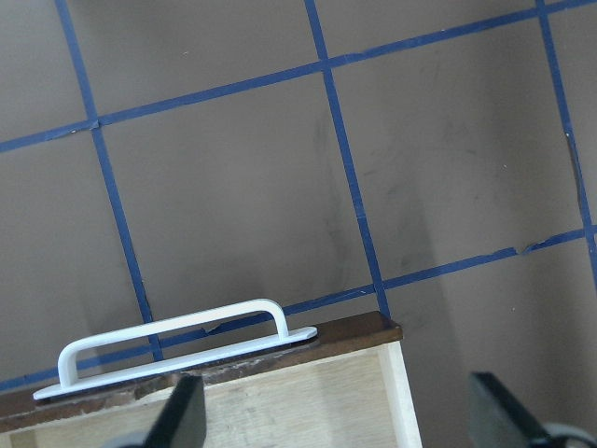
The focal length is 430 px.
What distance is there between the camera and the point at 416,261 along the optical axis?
0.464 metres

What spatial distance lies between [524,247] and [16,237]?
53.6cm

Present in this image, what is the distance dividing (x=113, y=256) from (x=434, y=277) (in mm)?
340

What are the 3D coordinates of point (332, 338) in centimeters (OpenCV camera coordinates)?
(2.0, 8.1, 29.9)

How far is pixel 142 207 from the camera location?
445 mm

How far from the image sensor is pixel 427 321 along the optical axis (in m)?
0.469

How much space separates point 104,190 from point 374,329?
0.311 m

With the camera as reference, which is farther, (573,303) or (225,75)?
(573,303)

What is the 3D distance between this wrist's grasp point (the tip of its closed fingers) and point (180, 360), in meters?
0.188

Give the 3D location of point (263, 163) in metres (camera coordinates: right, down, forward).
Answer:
(-0.042, -0.060, 0.449)

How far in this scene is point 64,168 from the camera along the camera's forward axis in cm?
43.9

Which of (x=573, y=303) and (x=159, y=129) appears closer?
(x=159, y=129)

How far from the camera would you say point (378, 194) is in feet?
1.501

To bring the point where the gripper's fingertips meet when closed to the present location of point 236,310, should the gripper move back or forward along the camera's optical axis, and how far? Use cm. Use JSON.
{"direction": "forward", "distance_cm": 15.3}

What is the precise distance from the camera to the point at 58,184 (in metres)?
0.440

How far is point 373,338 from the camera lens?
0.286m

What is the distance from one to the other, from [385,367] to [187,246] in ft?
0.777

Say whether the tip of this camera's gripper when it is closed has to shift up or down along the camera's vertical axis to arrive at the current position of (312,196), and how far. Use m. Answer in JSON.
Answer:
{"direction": "up", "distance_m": 0.086}

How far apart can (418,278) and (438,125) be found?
0.540 ft

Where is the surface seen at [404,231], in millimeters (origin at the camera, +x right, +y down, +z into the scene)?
(107, 10, 461)

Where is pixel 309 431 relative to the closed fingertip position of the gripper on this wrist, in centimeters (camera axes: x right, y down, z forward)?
(-0.6, 10.9, 18.7)

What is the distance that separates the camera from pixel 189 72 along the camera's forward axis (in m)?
0.440

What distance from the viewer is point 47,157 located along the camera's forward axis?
1.435ft

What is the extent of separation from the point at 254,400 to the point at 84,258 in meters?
0.237
